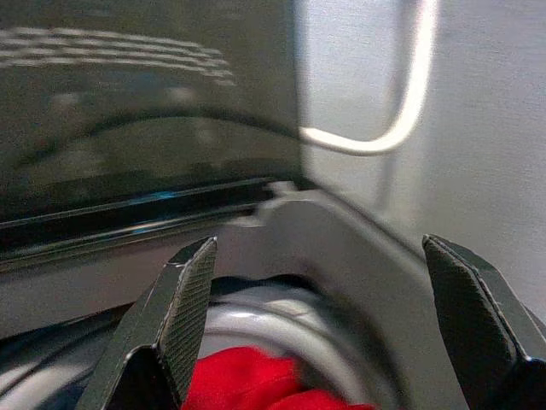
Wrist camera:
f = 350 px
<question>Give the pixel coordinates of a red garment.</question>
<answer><255, 384></answer>
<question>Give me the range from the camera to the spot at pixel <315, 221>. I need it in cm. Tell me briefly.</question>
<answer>The depth is 32.6 centimetres.</answer>
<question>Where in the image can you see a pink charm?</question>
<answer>No pink charm in view, so I can't say.</answer>
